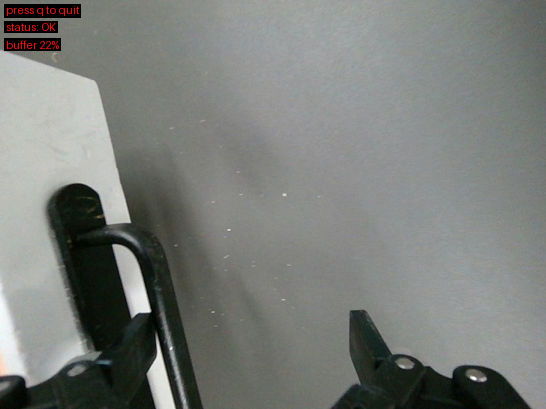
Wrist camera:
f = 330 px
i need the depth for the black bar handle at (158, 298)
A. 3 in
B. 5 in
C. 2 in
B.
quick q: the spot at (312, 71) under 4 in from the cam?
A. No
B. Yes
A.
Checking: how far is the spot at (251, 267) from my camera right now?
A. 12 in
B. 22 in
A.
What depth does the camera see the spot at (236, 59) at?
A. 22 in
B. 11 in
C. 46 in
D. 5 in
B.
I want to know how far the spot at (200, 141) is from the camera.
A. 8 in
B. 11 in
B.
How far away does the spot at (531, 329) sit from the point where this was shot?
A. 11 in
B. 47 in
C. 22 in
A.
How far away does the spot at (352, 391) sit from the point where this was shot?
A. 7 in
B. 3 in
B.
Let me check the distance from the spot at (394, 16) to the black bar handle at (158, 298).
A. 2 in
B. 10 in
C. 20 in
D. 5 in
B.
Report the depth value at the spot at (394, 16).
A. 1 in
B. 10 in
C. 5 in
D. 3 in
B.
